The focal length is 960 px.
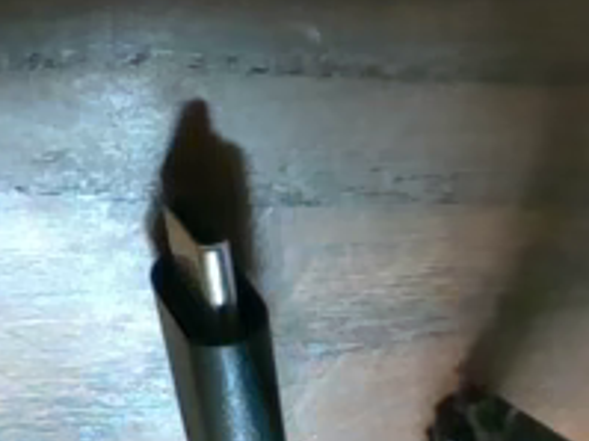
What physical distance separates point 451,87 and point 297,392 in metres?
0.038

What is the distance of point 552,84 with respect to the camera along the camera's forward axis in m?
0.075

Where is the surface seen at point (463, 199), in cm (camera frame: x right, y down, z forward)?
(1.3, -0.2, 8.2)

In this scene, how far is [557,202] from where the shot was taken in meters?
0.084

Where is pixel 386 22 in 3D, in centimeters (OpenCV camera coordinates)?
(0.6, -1.3, 6.7)

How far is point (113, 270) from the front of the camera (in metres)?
0.080

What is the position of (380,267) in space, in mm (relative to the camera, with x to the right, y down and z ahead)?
(7, 4, 86)

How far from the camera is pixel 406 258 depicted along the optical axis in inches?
3.37

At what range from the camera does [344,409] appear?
101 mm

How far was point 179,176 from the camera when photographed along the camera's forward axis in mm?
74

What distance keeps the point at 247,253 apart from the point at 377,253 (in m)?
0.011

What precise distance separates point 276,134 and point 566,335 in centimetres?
4.0

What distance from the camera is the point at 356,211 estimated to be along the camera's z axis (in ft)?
0.262

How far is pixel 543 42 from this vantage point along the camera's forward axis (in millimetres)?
72

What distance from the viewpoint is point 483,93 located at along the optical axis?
0.242 ft
